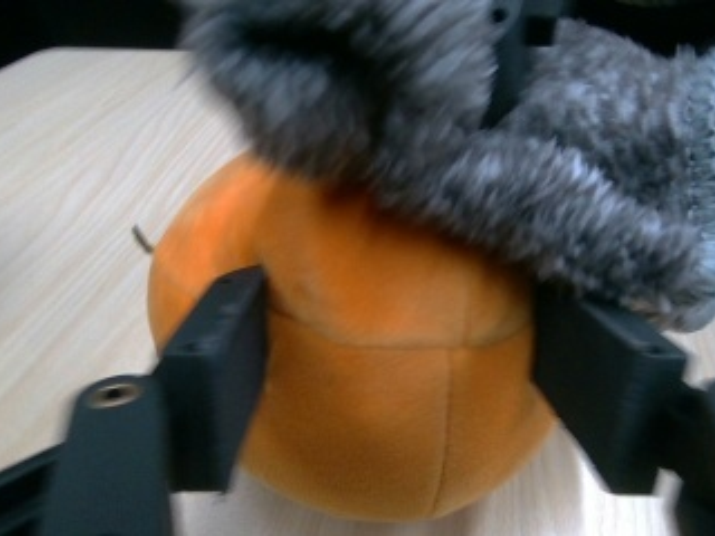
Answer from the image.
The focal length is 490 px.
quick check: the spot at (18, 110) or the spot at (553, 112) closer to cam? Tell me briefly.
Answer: The spot at (553, 112) is in front.
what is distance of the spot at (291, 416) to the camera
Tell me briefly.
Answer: 9.0 cm from the camera.
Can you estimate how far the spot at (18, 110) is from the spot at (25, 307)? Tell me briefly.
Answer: I'd say 26.9 cm.
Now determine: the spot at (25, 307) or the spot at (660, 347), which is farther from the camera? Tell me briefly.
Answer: I think the spot at (25, 307).
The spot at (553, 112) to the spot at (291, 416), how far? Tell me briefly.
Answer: Roughly 7.4 cm.
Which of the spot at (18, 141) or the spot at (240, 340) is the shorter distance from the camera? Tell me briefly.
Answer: That would be the spot at (240, 340).
